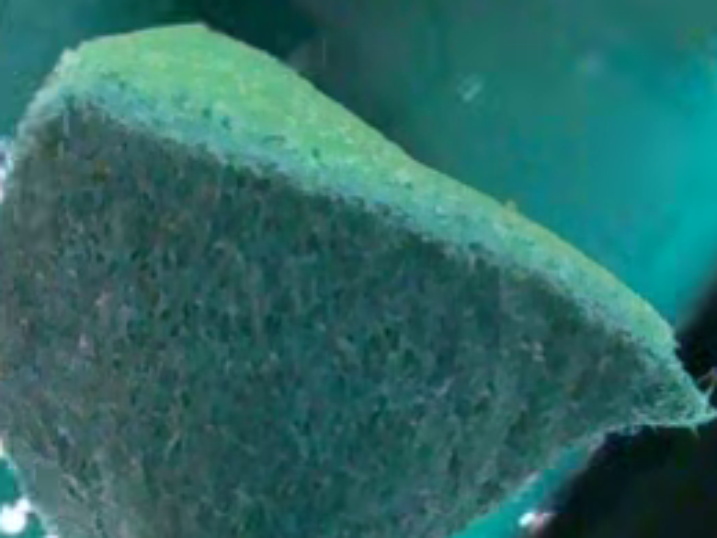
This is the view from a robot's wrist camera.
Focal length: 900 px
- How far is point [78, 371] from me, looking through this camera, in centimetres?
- 8.1 cm
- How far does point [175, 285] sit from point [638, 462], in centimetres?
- 13.0 cm
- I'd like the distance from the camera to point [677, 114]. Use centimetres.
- 17.3 cm
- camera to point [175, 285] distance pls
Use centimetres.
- 7.6 cm
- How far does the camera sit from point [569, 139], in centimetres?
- 17.0 cm
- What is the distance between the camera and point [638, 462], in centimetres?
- 17.9 cm
